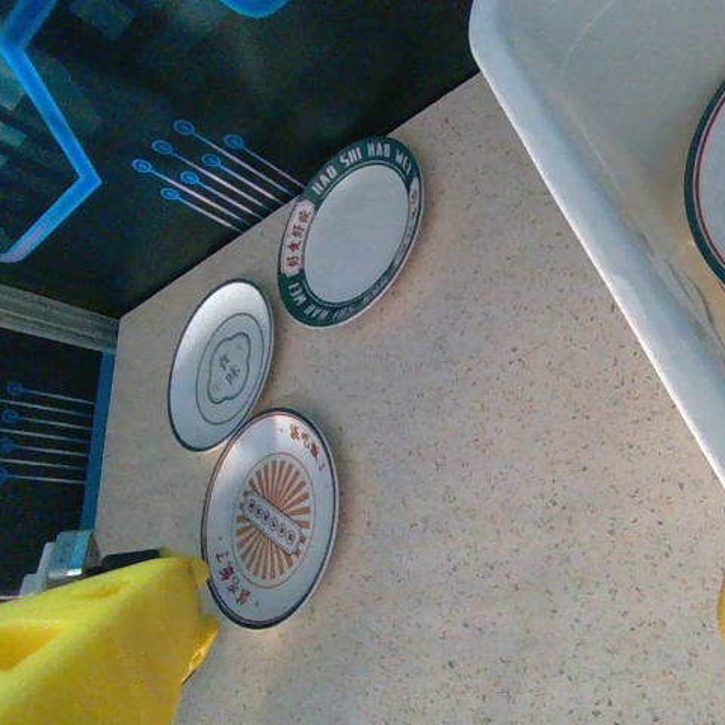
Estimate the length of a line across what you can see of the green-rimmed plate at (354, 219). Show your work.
Actual size ≈ 17.8 cm
Opposite edges: (304, 324), (396, 140)
Size in the image = √((396 − 304)² + (324 − 140)²) = 206 px
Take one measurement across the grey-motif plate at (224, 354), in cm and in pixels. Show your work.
Actual size ≈ 18.0 cm
Opposite edges: (187, 448), (253, 284)
Size in the image = √((253 − 187)² + (448 − 284)²) = 177 px
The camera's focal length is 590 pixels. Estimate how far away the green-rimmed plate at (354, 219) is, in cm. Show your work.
Distance = focal length × actual size / size in the image = 590 × 17.8 / 206 = 51.0 cm
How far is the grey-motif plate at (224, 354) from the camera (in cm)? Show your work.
Distance = focal length × actual size / size in the image = 590 × 18.0 / 177 = 60.0 cm
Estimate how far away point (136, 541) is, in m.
0.64
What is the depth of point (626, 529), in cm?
32.6
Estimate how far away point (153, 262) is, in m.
0.71
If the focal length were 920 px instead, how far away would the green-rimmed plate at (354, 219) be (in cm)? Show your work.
Distance = focal length × actual size / size in the image = 920 × 17.8 / 206 = 79.5 cm
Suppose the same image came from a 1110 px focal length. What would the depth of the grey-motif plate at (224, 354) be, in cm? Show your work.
Distance = focal length × actual size / size in the image = 1110 × 18.0 / 177 = 112.9 cm
